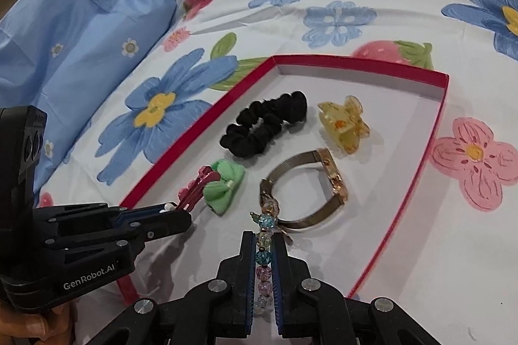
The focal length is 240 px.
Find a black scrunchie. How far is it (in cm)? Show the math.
Location: (243, 142)
Edges: (228, 149), (301, 92)
Span in pixels = sqrt((301 - 228)**2 + (149 - 92)**2) = 93 px
Actual span ~ 8.5 cm
Depth = focal length * actual span / span in pixels = 240 * 8.5 / 93 = 21.9 cm
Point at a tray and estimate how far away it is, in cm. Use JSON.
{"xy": [403, 99], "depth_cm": 17.8}
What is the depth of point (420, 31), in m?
0.195
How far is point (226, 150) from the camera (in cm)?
23.0
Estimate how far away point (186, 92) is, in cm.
32.8
